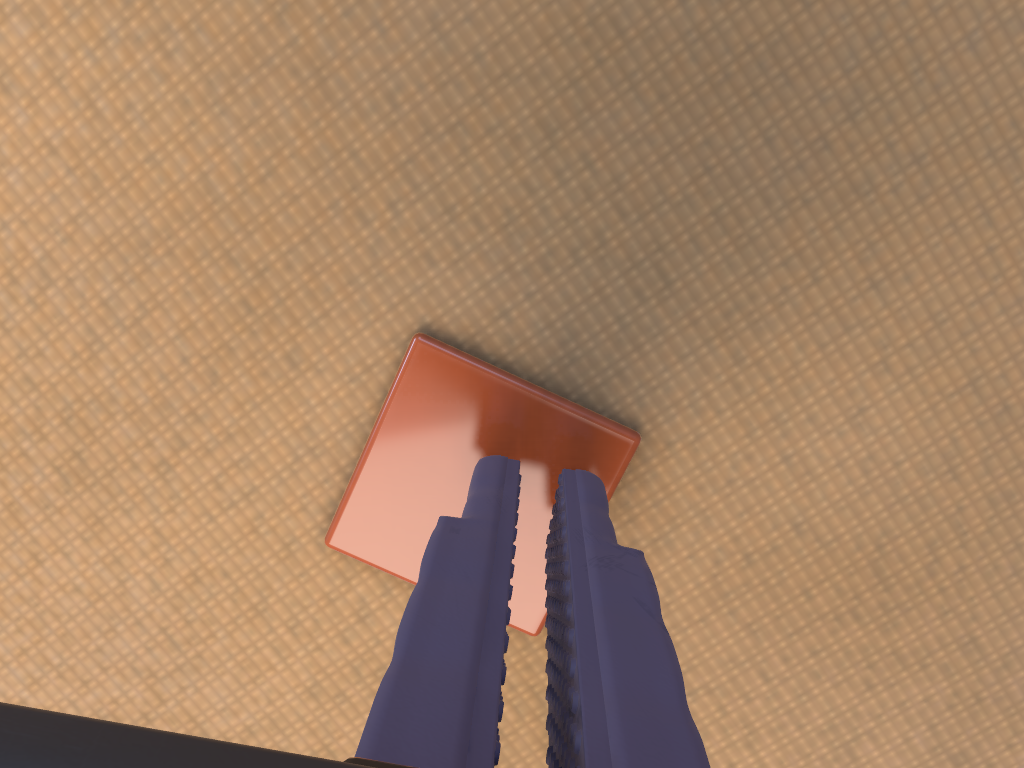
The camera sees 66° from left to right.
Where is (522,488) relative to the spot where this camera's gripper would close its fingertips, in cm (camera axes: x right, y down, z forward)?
(-0.3, -0.3, 1.5)

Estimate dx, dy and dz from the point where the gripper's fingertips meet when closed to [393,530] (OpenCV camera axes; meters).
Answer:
(-0.040, 0.010, 0.019)

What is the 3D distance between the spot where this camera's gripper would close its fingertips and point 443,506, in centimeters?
3.1

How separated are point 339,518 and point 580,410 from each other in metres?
0.076

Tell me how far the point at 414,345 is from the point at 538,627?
91mm

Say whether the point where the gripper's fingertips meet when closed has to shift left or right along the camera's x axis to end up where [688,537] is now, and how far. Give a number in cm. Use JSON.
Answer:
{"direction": "right", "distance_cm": 4.6}

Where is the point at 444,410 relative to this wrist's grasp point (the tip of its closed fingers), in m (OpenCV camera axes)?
(-0.024, -0.025, 0.011)

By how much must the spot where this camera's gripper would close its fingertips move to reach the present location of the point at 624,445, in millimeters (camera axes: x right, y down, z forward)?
(26, -15, 11)

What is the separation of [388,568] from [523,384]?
0.222 feet

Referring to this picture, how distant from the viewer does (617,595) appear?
13.7 centimetres

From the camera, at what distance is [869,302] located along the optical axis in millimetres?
211

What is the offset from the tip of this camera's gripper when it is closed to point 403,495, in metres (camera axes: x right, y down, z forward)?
(-0.037, 0.000, 0.017)

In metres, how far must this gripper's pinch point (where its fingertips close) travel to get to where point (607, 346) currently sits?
0.048

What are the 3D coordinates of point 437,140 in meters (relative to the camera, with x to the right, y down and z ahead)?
(-0.020, -0.064, 0.206)

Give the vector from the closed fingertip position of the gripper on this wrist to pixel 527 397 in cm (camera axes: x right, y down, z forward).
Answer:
(-0.1, -2.8, 0.9)

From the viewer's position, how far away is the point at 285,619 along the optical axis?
9.38 inches

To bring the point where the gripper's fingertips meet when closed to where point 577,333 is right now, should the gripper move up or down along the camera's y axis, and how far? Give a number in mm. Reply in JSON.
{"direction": "up", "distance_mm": 46}

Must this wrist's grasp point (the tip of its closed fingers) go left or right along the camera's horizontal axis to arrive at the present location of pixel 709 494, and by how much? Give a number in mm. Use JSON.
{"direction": "right", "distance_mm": 51}

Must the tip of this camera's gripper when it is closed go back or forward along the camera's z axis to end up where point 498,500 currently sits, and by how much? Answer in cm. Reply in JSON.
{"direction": "back", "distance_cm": 3.5}

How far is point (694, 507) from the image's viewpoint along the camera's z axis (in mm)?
226
